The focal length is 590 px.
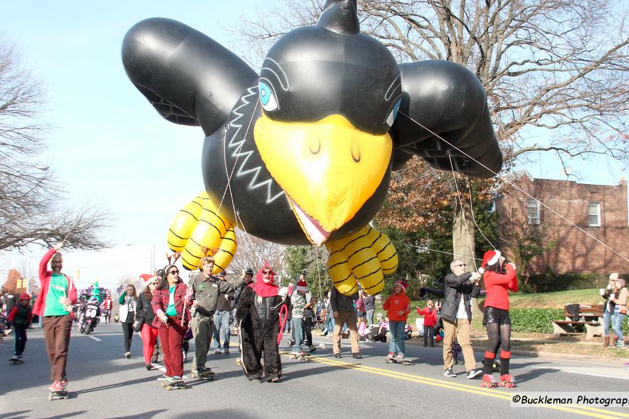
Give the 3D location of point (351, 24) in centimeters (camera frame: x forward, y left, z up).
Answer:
(567, -36, 178)

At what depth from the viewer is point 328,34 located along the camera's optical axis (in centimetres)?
558

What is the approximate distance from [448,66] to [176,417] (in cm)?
481

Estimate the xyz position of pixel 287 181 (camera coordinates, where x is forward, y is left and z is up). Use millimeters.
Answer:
(5397, 243, 259)

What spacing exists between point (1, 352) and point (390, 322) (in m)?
10.7

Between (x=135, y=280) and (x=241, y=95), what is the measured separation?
9.26 meters

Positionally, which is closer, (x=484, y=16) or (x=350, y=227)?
(x=350, y=227)

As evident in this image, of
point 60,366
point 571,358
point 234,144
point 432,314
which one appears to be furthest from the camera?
point 432,314

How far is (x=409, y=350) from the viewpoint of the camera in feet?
44.9

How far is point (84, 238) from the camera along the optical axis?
2835 centimetres

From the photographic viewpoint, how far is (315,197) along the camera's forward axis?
17.0 ft

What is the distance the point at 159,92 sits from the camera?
6698 millimetres

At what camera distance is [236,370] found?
9755 millimetres

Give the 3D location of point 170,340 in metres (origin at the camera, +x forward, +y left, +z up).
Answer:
(8.08, 1.96, -1.79)

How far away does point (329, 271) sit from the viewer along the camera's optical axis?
7.38m

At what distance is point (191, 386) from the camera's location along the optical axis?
823 cm

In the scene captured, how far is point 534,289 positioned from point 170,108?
26.8 m

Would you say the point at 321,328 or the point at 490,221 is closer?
the point at 321,328

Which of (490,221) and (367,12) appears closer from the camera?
(367,12)

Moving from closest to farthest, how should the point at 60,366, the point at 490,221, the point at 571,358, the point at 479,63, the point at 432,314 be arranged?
the point at 60,366 → the point at 571,358 → the point at 432,314 → the point at 479,63 → the point at 490,221

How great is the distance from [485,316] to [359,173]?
367 cm

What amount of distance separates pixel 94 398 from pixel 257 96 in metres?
4.43

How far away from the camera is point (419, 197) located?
62.3 ft
